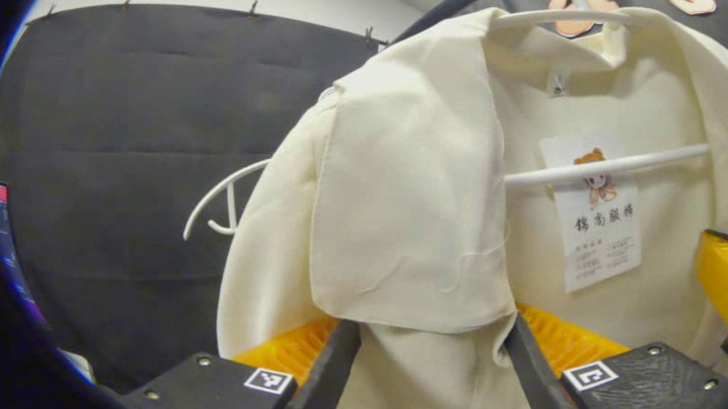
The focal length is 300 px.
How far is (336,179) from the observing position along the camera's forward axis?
0.113 metres

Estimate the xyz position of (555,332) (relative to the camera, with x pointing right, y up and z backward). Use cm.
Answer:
(7.7, -6.8, -9.8)

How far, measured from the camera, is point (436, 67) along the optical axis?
114 mm

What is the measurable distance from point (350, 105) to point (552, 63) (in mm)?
120

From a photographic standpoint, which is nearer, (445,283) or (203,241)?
(445,283)

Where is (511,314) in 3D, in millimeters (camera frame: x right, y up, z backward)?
(62, -59, -113)

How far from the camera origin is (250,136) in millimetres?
947

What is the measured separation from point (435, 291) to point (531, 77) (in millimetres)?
141

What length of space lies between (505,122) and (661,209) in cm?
11.3

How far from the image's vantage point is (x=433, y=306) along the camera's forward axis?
0.359ft

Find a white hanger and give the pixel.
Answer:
(601, 166)

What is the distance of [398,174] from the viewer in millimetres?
111

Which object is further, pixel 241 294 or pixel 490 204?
pixel 241 294

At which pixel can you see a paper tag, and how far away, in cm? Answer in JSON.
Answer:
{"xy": [601, 216], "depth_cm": 11.5}

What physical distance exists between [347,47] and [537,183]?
1.498 metres

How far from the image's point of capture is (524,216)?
12.8 cm

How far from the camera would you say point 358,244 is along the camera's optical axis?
0.113 meters

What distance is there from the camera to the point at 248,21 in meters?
1.028
